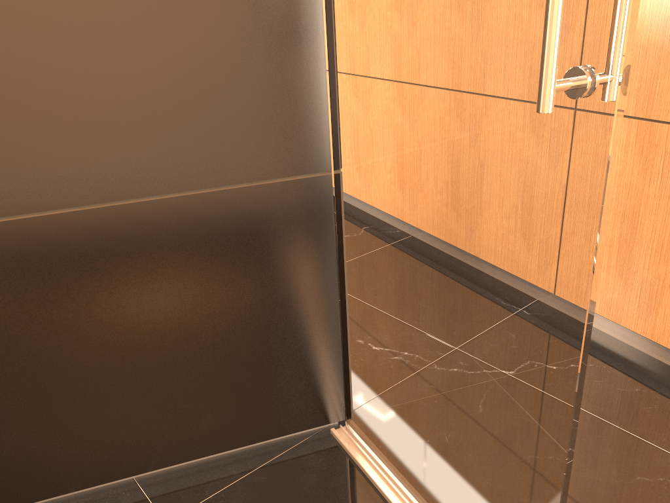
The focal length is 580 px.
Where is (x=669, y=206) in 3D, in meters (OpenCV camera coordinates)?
(1.19, -0.16, 2.06)

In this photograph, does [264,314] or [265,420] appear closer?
[264,314]

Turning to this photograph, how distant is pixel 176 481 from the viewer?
185cm

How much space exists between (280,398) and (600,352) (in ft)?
4.48

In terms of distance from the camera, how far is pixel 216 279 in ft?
5.43

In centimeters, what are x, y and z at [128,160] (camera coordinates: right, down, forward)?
(-52, -23, 146)

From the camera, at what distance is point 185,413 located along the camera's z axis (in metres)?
1.78

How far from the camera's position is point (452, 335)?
131 centimetres

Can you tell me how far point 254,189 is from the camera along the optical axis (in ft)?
5.23

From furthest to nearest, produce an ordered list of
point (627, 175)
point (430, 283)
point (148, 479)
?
point (627, 175), point (148, 479), point (430, 283)

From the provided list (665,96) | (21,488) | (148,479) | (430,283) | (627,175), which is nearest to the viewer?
(430,283)

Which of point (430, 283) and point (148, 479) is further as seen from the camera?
point (148, 479)

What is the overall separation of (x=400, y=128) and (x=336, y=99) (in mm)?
291

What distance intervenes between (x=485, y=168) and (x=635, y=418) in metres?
1.40

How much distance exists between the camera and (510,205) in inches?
41.5

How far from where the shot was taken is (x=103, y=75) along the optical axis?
1.37m

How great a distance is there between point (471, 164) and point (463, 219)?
0.39 ft

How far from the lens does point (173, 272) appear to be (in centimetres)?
161

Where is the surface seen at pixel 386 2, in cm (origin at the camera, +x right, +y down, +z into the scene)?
(11, -53, 123)

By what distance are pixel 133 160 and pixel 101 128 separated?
105mm

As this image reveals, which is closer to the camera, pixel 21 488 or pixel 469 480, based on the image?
pixel 469 480

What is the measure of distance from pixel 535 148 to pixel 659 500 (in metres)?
1.30

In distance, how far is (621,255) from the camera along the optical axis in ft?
7.50
